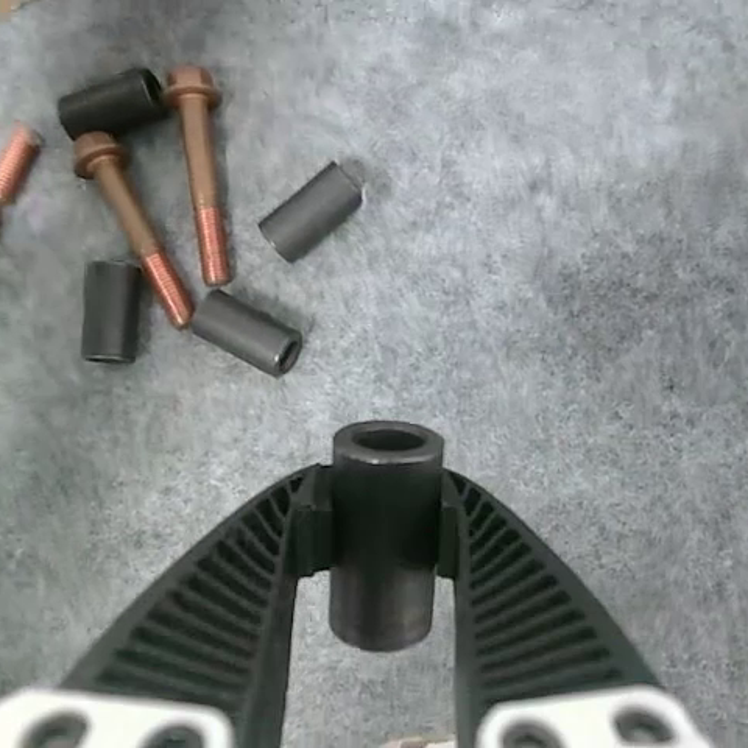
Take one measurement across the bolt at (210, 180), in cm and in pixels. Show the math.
Real span ≈ 7.2 cm
Edges: (186, 65), (230, 274)
Apparent span = √((230 − 186)² + (274 − 65)²) = 214 px
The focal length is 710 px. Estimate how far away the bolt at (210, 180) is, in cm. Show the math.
Distance from the camera = focal length × real span ÷ apparent span = 710 × 7.2 ÷ 214 = 23.9 cm
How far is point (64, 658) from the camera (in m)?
0.250
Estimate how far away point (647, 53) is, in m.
0.238
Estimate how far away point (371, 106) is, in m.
0.249
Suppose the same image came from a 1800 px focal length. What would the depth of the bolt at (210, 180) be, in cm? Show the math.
Distance from the camera = focal length × real span ÷ apparent span = 1800 × 7.2 ÷ 214 = 60.6 cm
